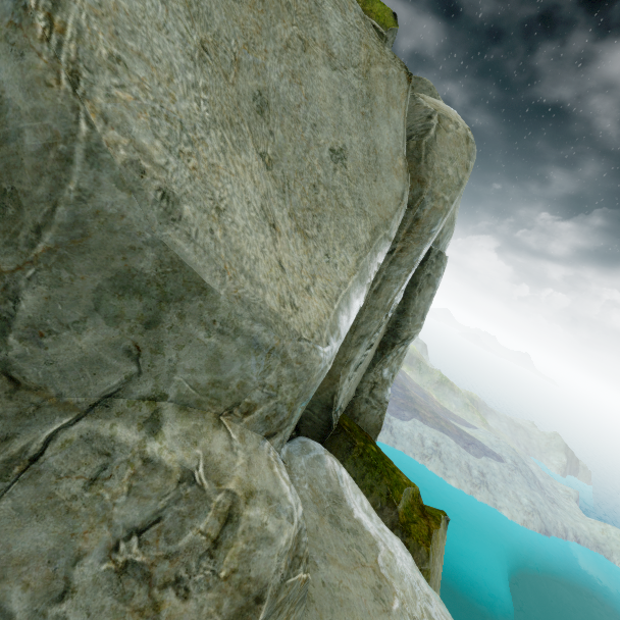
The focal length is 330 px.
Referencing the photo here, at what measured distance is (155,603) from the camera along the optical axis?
3.80 ft

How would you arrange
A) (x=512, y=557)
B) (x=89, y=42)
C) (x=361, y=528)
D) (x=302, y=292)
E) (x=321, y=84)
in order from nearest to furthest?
(x=89, y=42) < (x=302, y=292) < (x=321, y=84) < (x=361, y=528) < (x=512, y=557)

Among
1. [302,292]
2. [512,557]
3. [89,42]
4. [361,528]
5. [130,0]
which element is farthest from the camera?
[512,557]

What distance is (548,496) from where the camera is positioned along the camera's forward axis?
2098 inches

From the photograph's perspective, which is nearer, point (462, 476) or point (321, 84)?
point (321, 84)

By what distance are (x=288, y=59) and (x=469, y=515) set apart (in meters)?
52.3

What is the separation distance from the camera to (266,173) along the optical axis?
1.97 metres

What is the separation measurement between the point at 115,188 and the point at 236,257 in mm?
540

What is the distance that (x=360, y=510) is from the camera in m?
3.55

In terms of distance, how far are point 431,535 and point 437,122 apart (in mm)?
7483

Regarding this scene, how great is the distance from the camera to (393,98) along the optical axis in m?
3.43

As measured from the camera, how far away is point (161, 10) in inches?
52.1

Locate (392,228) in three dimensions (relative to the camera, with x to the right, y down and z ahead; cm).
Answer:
(86, -85, 345)

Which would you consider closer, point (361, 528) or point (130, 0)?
point (130, 0)

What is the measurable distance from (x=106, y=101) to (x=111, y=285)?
1.95 ft

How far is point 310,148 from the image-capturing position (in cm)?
248

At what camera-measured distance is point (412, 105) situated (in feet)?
19.3

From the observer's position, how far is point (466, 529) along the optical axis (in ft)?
128

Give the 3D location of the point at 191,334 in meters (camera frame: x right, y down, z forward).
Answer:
(-0.50, 0.11, 1.37)

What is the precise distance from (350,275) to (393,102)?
216cm

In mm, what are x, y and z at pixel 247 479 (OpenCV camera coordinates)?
(-275, 743, 1412)

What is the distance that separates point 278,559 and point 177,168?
1622mm
